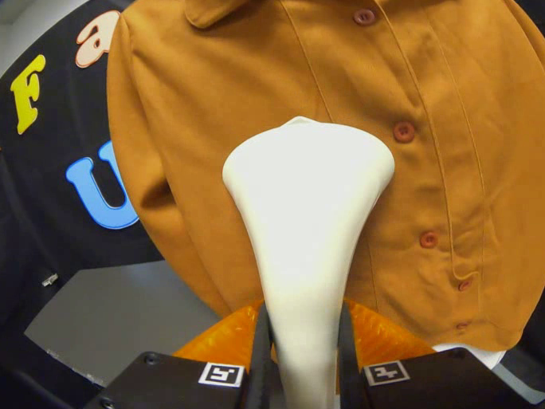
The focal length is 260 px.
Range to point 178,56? It's roughly 170 mm from the lens.
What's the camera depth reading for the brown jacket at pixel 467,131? It's roughly 154 mm from the lens.
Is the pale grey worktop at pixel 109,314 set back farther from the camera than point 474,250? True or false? True.
